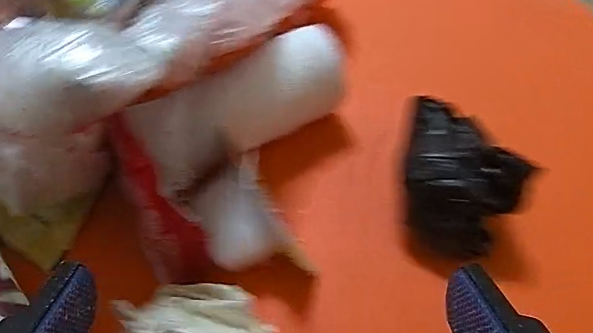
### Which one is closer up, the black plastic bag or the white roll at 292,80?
black plastic bag

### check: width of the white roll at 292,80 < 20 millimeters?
no

